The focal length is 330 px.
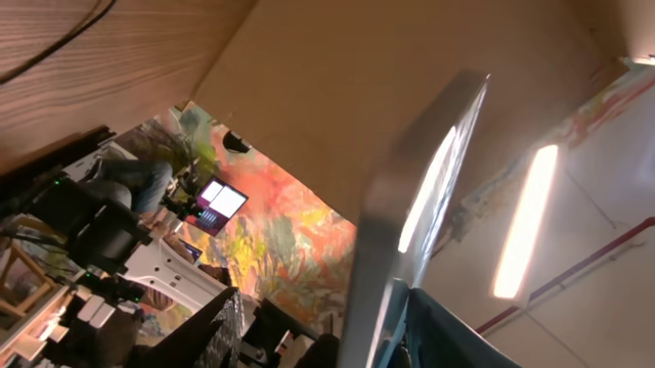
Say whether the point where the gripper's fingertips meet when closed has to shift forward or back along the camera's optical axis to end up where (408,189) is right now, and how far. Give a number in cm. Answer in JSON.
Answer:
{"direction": "back", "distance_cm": 2.6}

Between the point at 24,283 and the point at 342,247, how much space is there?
6.887 feet

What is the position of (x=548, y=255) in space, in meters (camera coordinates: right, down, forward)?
(1.581, 0.504, 2.366)

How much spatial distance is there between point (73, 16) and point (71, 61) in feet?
0.194

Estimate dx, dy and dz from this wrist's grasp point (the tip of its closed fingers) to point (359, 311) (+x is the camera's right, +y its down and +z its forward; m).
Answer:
(0.009, -0.002, -0.012)

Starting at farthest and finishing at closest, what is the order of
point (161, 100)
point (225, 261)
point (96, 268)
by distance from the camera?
point (225, 261), point (161, 100), point (96, 268)

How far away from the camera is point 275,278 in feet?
9.768

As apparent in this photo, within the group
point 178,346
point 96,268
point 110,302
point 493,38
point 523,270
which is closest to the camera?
point 178,346

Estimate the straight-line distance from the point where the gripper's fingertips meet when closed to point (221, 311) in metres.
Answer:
0.031

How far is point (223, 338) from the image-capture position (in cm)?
7.6

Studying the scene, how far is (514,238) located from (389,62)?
1967mm

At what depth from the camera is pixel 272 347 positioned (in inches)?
19.26

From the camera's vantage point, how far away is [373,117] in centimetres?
87.9

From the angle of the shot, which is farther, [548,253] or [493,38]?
[548,253]

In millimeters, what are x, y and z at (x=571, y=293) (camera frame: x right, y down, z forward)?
(1650, 739, 2226)

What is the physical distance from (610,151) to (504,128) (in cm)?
207.9

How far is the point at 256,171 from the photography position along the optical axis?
2.500 m

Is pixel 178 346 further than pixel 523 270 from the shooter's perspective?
No

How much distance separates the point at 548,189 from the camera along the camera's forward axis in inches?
88.47

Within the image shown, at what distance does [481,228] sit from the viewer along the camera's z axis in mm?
2747

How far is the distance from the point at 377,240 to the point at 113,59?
45.8 centimetres

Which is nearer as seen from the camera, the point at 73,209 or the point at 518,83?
the point at 73,209

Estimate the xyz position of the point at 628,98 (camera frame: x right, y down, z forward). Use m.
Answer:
(2.113, -0.608, 2.308)

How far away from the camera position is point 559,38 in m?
0.766

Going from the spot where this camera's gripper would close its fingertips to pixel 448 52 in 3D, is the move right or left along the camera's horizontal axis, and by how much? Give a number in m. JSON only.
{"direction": "right", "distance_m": 0.290}

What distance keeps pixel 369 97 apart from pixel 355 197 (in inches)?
11.98

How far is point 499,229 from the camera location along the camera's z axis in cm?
265.5
